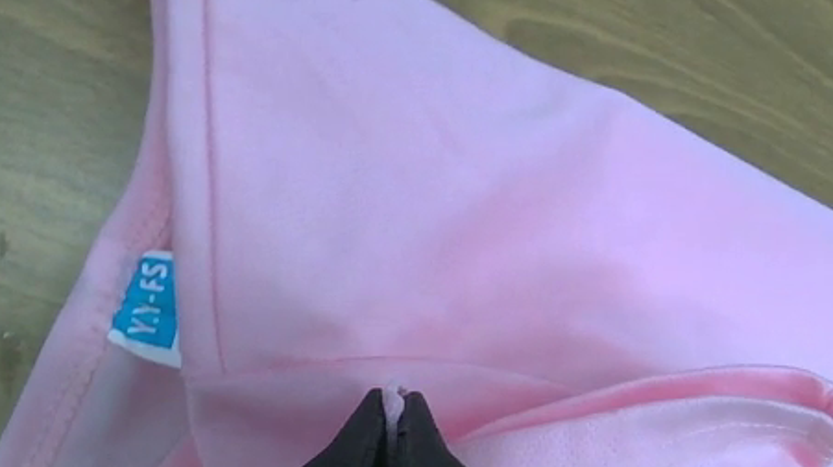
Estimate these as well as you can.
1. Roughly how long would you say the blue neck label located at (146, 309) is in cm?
2.2 cm
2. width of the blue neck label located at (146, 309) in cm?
1.4 cm
